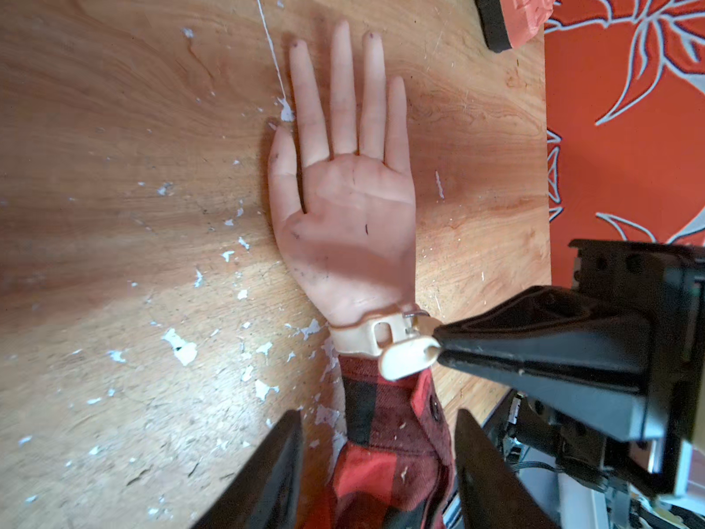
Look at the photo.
If you measured from the camera, how much farther would point (x=671, y=70) be than the cream-strapped wristwatch at (x=373, y=336), in centimeters? Leave out the unit.
=> 27.0
If you measured from the camera, how much farther would point (x=335, y=286) be than point (x=289, y=455), in centimeters? Leave out the unit.
=> 8.6
If you measured from the camera, how much farther would point (x=272, y=217) be than point (x=610, y=296), in centimeters? Leave out the unit.
=> 4.9
Report the depth value at point (x=175, y=58). Use centimeters. Leave out the unit.
=> 15.0
distance from camera to point (x=655, y=448), in centimeters? Leave out the unit.
=> 11.7
How distant is point (x=289, y=455) from the cream-strapped wristwatch at (x=373, y=336), in centimeters? Leave out the unit.
=> 8.7
